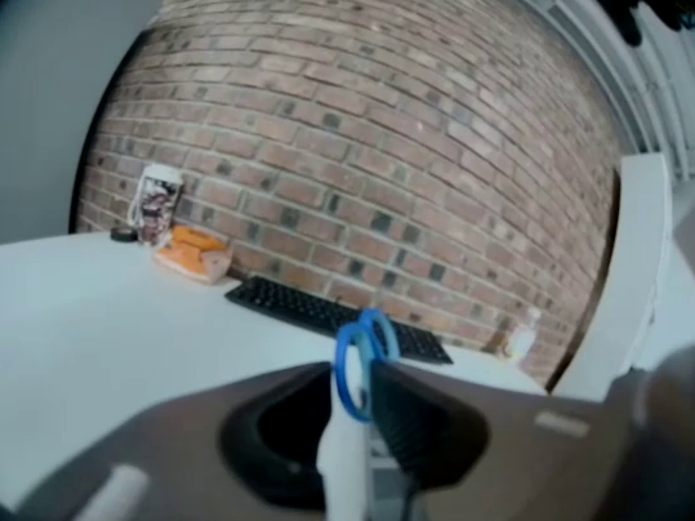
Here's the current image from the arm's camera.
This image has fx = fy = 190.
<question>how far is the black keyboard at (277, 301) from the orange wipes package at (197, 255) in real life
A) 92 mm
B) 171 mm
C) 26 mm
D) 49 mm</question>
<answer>B</answer>
